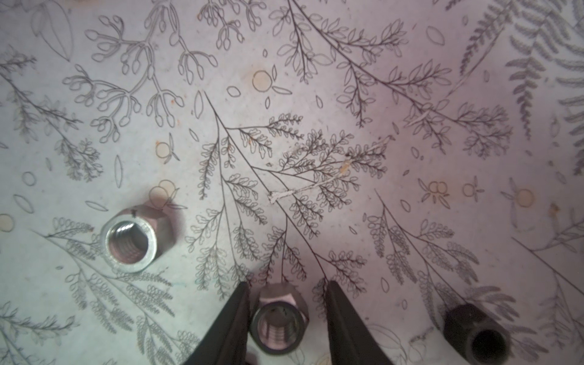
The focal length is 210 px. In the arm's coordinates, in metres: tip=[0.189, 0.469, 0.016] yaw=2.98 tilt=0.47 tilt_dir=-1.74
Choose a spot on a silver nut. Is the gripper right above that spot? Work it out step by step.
Silver nut: at (277, 325)
Going straight down, the gripper lands at: (286, 295)
Gap right in the image ≈ -0.004 m
Gap up in the image ≈ -0.014 m
Image right, in the arm's axes = (cos(yaw), sin(yaw)) = (cos(2.98), sin(2.98)) = (-0.987, 0.161)
Image up, in the arm's axes = (-sin(yaw), cos(yaw)) = (-0.161, -0.987)
Move = gap right × image right + gap up × image up = -0.004 × (-0.987, 0.161) + (-0.014) × (-0.161, -0.987) = (0.006, 0.013) m
Goal = tip + move = (0.189, 0.469) + (0.006, 0.013) = (0.195, 0.482) m
Length of the move = √(0.006² + 0.013²) = 0.014 m
Lined up (within 0.02 m)? 0.014 < 0.02, so yes
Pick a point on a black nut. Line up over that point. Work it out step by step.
Black nut: at (477, 335)
Going straight down, the gripper lands at: (286, 295)
Gap right in the image ≈ 0.083 m
Gap up in the image ≈ -0.014 m
Image right, in the arm's axes = (cos(yaw), sin(yaw)) = (cos(2.98), sin(2.98)) = (-0.987, 0.161)
Image up, in the arm's axes = (-sin(yaw), cos(yaw)) = (-0.161, -0.987)
Move = gap right × image right + gap up × image up = 0.083 × (-0.987, 0.161) + (-0.014) × (-0.161, -0.987) = (-0.080, 0.027) m
Goal = tip + move = (0.189, 0.469) + (-0.080, 0.027) = (0.109, 0.496) m
Length of the move = √((-0.080)² + 0.027²) = 0.084 m
Lined up already (within 0.02 m)? 0.084 ≥ 0.02, so no
